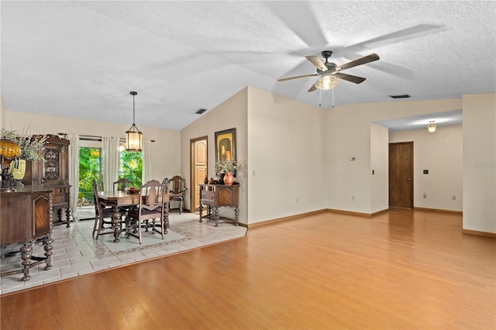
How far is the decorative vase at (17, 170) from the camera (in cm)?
353.7
